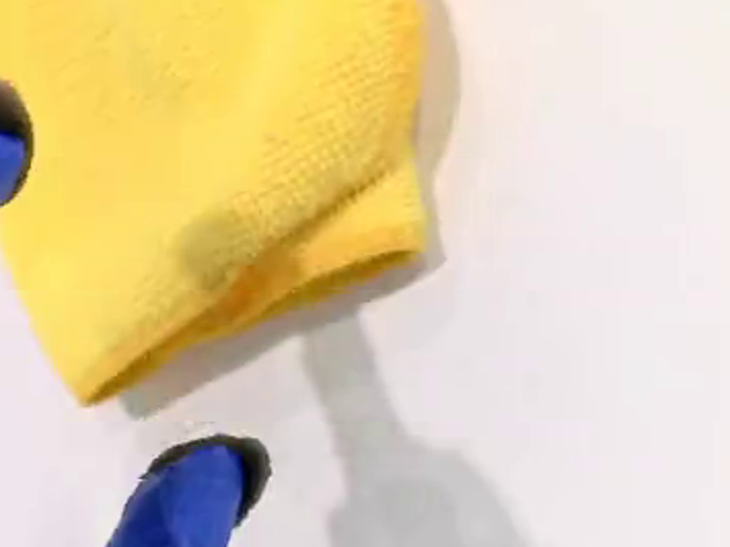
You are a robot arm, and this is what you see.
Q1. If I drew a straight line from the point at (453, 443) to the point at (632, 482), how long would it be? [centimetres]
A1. 3.6 centimetres.

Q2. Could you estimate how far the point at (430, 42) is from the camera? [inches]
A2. 7.4 inches.

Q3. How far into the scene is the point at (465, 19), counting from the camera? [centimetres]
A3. 18.6 centimetres.

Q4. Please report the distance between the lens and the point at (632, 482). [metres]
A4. 0.180 metres.

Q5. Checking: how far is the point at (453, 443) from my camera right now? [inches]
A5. 7.6 inches.

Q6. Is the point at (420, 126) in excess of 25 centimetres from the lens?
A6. Nope.

